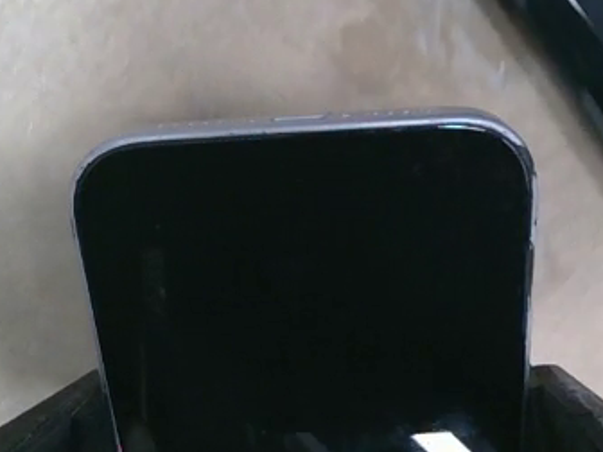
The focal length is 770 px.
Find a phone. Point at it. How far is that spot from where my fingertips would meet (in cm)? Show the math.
Where the fingertips would meet: pixel (331, 382), depth: about 14.8 cm
Phone: pixel (305, 244), depth: about 11.5 cm
Forward = object depth - fingertip depth = 11.5 - 14.8 = -3.3 cm
Right of the fingertips: about -0.2 cm
Down from the fingertips: about -2.6 cm
Straight-line distance = sqrt(forward^2 + right^2 + down^2) = sqrt((-3.3)^2 + (-0.2)^2 + (-2.6)^2) = 4.2 cm
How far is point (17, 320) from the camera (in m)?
0.139
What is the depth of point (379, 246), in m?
0.116
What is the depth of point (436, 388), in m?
0.124
